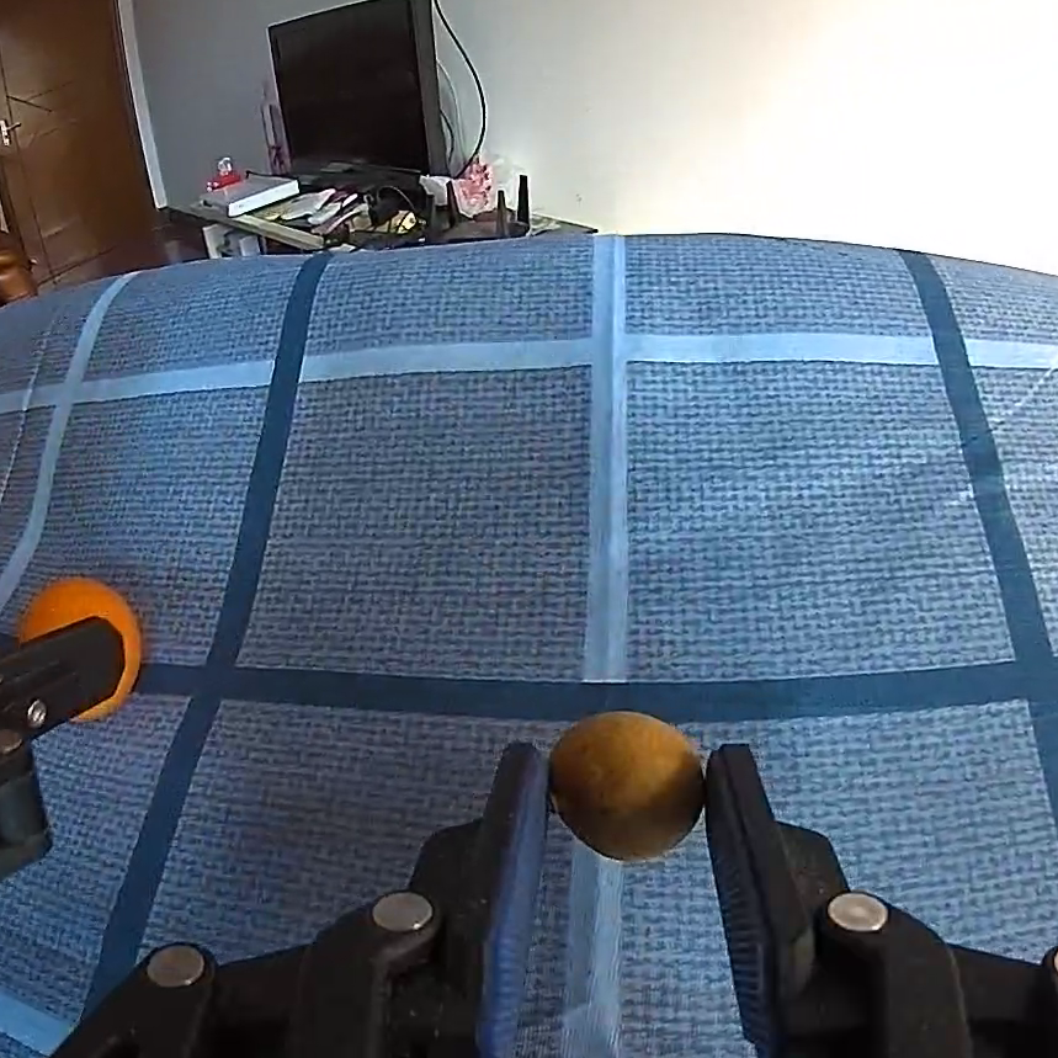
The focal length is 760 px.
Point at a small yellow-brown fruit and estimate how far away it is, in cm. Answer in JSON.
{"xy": [627, 782], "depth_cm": 11.6}
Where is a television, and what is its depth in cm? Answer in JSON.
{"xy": [354, 72], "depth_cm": 141.6}
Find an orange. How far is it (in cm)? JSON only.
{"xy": [59, 605], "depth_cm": 15.9}
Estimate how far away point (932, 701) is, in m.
0.16
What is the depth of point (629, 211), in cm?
135.3
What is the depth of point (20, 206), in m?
2.63
